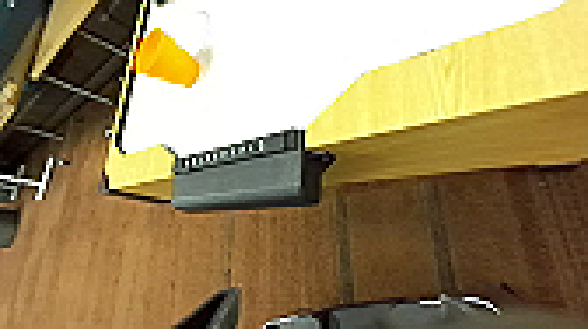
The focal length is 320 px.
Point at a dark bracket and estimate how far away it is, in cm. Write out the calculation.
Pixel: (239, 169)
Opposite edges: (249, 140), (253, 206)
Size in the image = √((253 - 249)² + (206 - 140)²) = 66 px
Physical size ≈ 7.1 cm
Distance from the camera = focal length × physical size / size in the image = 320 × 7.1 / 66 = 34.4 cm
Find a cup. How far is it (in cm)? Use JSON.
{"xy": [169, 57], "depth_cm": 46.1}
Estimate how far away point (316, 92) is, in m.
0.32
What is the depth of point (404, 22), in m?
0.28
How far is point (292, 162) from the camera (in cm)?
30.3
